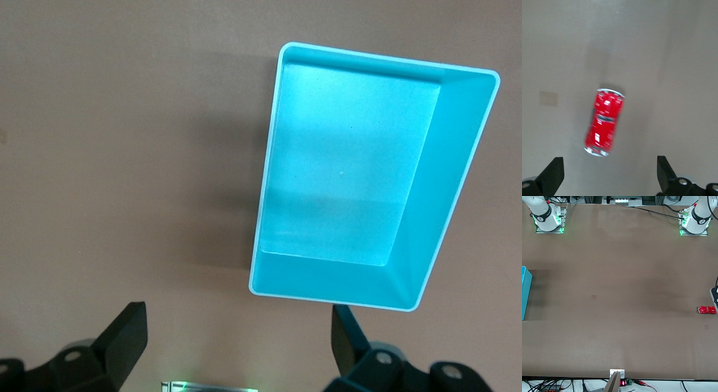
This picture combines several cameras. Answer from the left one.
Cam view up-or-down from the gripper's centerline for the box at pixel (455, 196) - Up.
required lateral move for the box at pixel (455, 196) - Right.
